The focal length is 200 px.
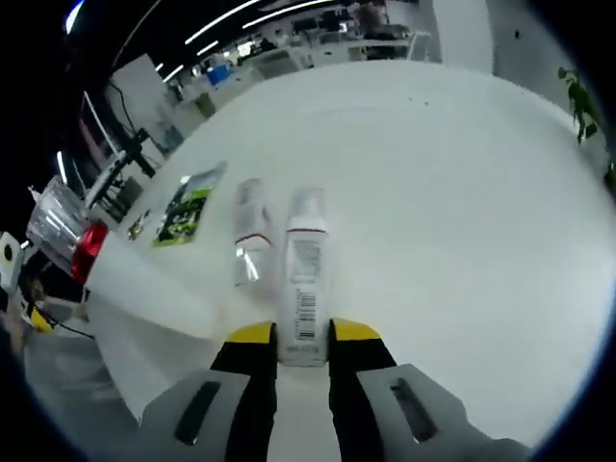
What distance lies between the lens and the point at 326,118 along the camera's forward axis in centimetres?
30.9

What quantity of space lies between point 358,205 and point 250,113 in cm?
46.1

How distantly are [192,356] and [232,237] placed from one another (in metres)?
0.13

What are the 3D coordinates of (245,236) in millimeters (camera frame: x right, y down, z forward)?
(-49, 3, 165)

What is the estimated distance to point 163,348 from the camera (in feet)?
0.51

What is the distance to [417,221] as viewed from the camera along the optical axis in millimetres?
154

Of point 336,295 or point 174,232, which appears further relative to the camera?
point 174,232

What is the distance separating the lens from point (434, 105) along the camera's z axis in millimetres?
260

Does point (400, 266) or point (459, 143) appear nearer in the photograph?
point (400, 266)

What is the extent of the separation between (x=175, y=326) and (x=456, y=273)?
26.2cm

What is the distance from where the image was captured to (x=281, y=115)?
15.13 inches

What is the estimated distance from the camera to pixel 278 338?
9.5cm

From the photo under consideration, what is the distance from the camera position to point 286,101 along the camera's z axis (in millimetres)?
441

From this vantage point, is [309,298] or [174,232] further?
[174,232]

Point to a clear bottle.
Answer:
(250, 245)

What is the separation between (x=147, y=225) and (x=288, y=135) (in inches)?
12.42

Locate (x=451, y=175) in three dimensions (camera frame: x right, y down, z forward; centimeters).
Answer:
(15.5, -5.9, 16.8)

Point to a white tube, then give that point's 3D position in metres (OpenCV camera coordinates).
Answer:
(305, 283), at (0.001, 0.028, 0.108)

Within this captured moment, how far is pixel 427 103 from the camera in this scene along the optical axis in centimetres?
26.9
